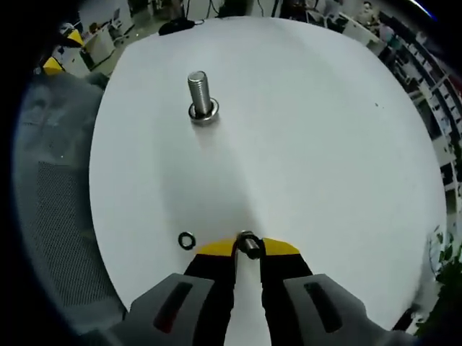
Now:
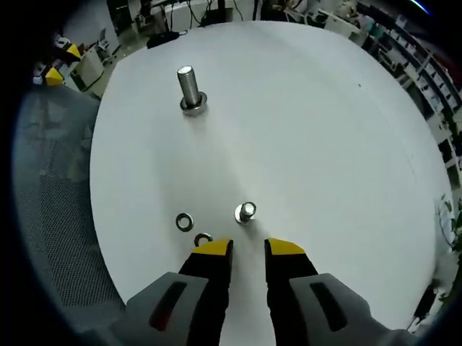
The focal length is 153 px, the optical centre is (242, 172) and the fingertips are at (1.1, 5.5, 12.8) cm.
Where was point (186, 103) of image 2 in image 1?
[195, 111]
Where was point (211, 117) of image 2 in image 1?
[222, 128]
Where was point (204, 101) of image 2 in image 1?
[216, 111]
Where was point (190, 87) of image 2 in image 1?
[201, 96]
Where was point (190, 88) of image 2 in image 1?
[201, 97]
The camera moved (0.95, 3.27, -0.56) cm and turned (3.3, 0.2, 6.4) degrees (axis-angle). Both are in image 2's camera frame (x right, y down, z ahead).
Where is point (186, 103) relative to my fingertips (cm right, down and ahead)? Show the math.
In image 1: (195, 111)
Lens distortion: too large to triangulate
Depth ≈ 17.4 cm
Right of the camera ≈ -7.3 cm
Down from the camera ≈ -9.0 cm
From the fingertips = (right, down, depth) − fingertips = (-7.3, -9.0, 17.4) − (1.1, 5.5, 12.8) = (-8.4, -14.5, 4.6) cm
If I closed now, would that point be between the fingertips? no
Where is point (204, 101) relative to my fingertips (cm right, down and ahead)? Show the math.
In image 1: (216, 111)
Lens distortion: too large to triangulate
Depth ≈ 17.7 cm
Right of the camera ≈ -4.9 cm
Down from the camera ≈ -9.1 cm
From the fingertips = (right, down, depth) − fingertips = (-4.9, -9.1, 17.7) − (1.1, 5.5, 12.8) = (-6.0, -14.6, 4.9) cm
If I closed now, would that point be between the fingertips? no
